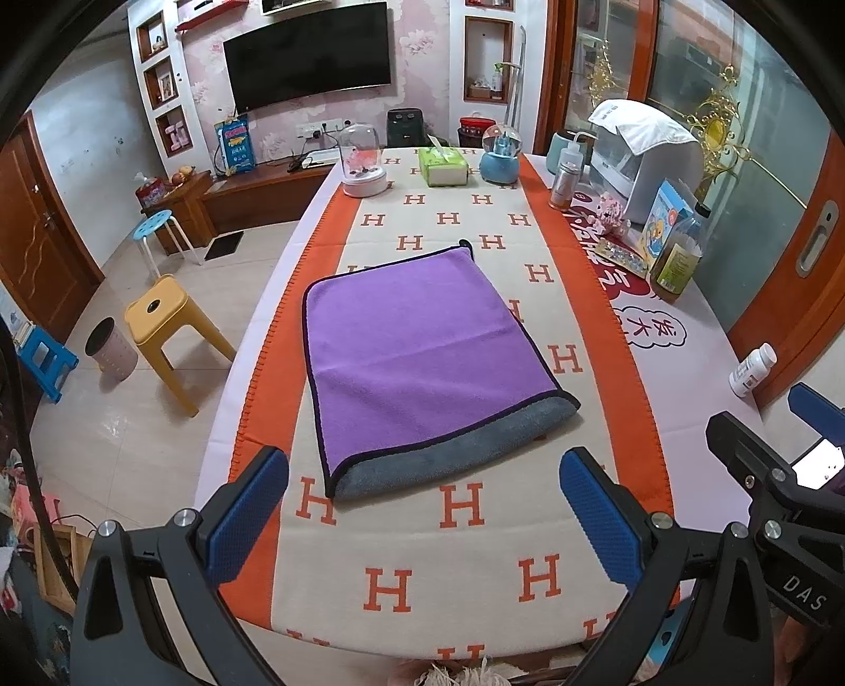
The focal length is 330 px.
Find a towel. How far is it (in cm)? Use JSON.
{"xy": [422, 354], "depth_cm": 41.0}
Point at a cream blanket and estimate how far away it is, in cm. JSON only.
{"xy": [458, 575], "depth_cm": 26.3}
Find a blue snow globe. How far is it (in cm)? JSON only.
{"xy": [501, 156], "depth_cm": 65.5}
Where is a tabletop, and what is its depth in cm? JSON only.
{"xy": [253, 337], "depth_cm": 43.8}
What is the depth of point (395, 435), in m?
0.35
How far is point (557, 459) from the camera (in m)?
0.33
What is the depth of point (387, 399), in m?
0.37
